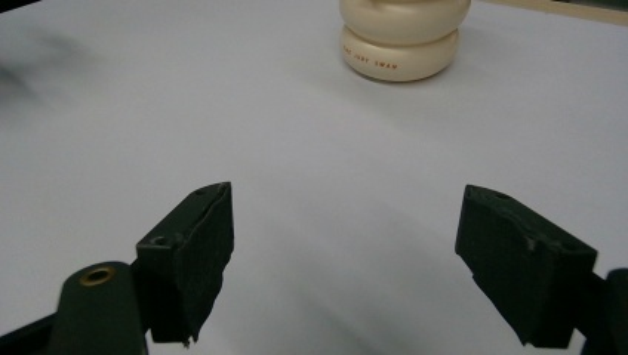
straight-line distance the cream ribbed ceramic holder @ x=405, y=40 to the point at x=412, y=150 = 8.6 cm
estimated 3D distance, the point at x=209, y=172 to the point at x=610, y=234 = 23.2 cm
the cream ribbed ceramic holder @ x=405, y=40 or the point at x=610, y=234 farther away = the cream ribbed ceramic holder @ x=405, y=40
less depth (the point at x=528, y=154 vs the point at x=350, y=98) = the point at x=528, y=154
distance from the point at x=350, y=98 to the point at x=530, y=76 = 14.9 cm
